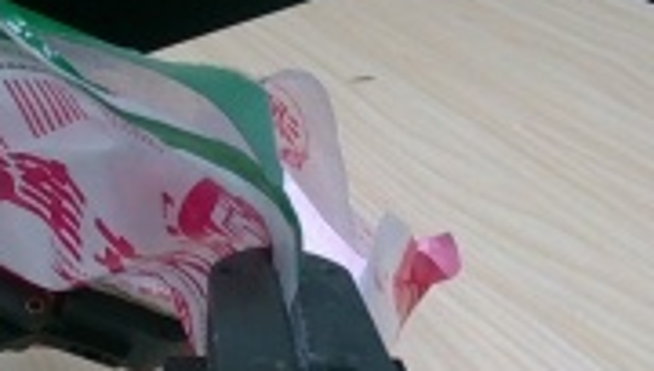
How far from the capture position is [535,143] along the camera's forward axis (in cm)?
44.9

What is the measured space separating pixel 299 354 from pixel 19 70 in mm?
48

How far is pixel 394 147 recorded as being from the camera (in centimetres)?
44.5

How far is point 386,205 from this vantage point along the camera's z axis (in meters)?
0.41

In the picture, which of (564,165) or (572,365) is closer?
(572,365)

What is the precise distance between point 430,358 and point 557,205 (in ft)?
0.40

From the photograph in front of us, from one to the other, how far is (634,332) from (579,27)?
27.2 centimetres

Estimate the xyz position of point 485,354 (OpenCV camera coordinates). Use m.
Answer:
(0.063, 0.069, 0.329)

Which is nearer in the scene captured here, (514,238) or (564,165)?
(514,238)

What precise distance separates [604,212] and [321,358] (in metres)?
0.34

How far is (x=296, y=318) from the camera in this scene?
3.72 inches

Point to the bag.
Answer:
[34,136]

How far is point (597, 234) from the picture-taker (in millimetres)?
390

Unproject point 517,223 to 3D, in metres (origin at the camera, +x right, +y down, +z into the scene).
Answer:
(0.089, 0.019, 0.395)

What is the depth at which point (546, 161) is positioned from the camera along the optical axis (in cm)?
43.7

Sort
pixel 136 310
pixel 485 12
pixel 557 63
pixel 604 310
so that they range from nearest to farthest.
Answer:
pixel 136 310, pixel 604 310, pixel 557 63, pixel 485 12

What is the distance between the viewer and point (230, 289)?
0.10 meters

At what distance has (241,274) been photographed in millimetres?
112
